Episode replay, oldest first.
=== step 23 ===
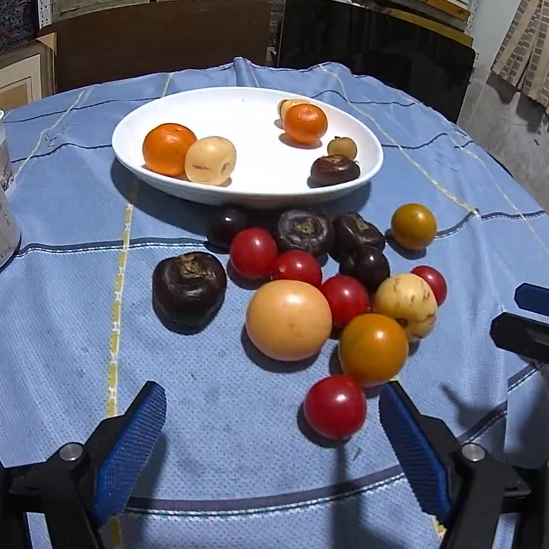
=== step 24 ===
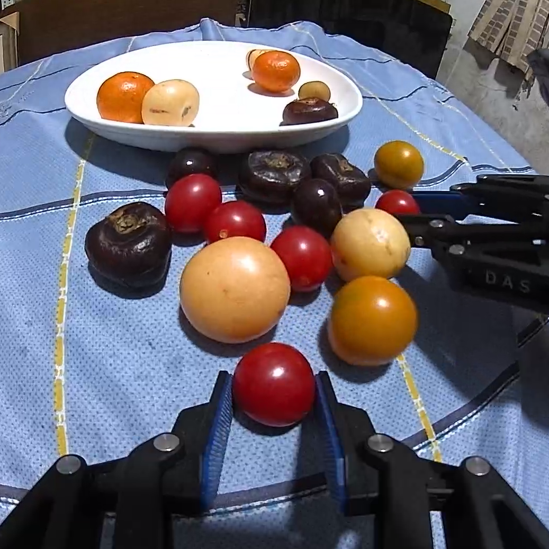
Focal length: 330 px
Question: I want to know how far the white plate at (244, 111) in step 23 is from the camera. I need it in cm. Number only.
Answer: 34.9

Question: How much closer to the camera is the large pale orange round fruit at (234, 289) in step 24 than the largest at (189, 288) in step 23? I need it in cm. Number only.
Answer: 5.3

